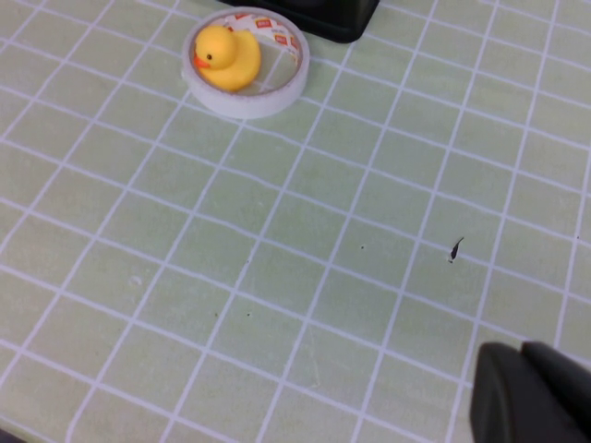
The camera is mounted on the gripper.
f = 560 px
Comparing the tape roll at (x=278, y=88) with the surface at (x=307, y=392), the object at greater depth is the tape roll at (x=278, y=88).
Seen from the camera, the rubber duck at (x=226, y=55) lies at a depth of 39.0 cm.
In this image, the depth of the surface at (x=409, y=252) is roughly 37.0 cm.
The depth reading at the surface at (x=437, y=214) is 38.4 cm.
